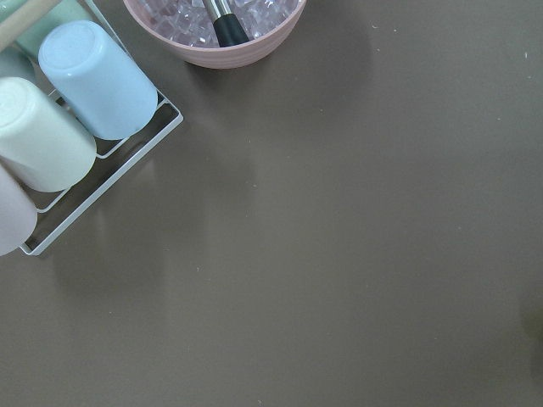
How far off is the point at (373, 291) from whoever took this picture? about 16.4 in
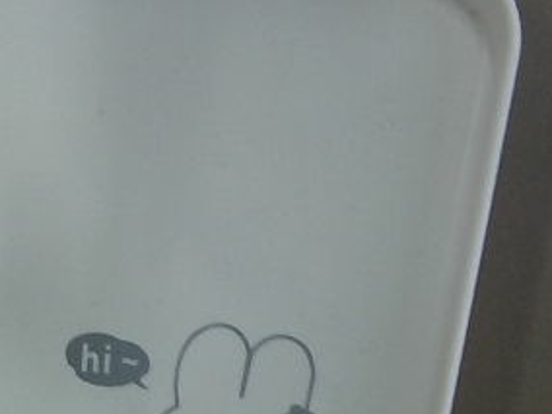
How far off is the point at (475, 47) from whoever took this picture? about 10.7 in
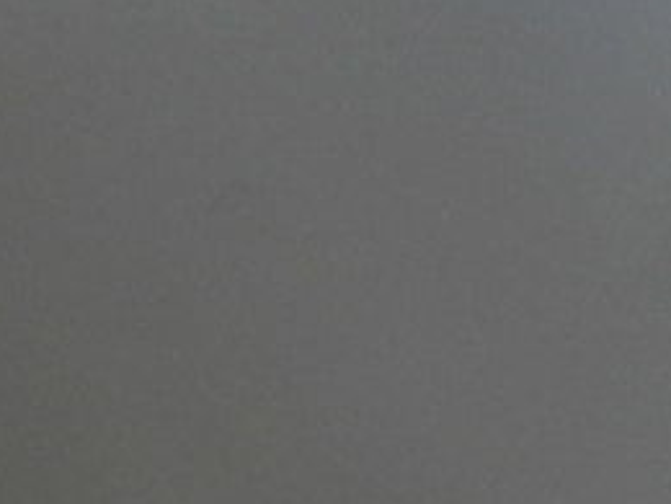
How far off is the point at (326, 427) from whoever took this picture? about 10.1 in
